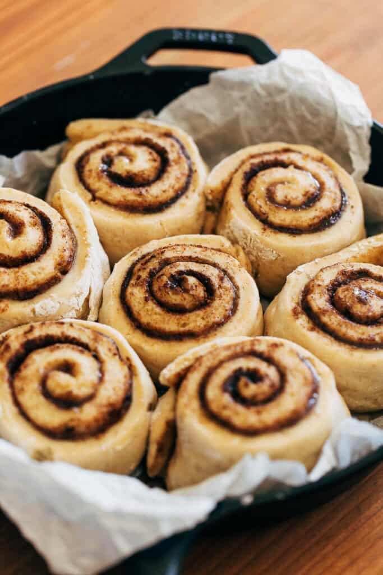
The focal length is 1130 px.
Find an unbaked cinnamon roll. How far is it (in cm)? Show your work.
Location: (244, 407)
Endpoints: (151, 433), (334, 382)
Span in the image = √((334 − 151)² + (433 − 382)²) = 190 px
True span ≈ 8.0 cm
Distance = focal length × true span ÷ span in the image = 1130 × 8.0 ÷ 190 = 47.6 cm
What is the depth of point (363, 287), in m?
0.533
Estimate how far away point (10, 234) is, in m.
0.542
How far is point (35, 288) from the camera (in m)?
0.531
